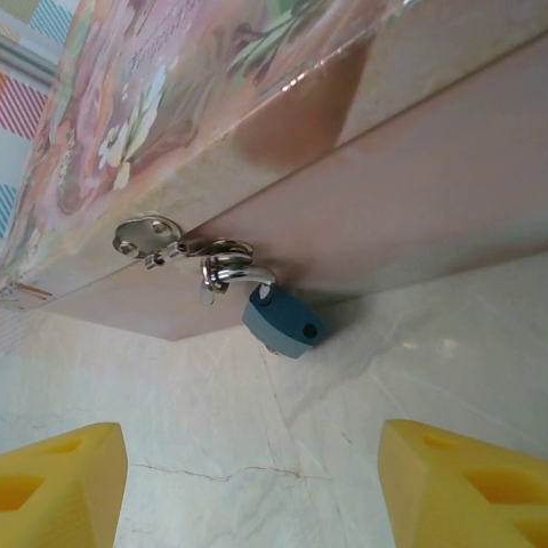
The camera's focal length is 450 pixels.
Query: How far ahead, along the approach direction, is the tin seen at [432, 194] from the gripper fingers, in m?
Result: Estimated 0.022 metres.
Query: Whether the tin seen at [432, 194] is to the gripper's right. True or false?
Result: True
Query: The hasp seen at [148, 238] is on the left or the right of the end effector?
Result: Pretty sure it's left.
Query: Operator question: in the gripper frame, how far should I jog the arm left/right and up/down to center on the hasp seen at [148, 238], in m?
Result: It's 0.025 metres to the left and 0.032 metres up in the gripper's frame.
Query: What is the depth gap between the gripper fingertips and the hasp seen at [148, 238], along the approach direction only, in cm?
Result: Approx. 3.5 centimetres.
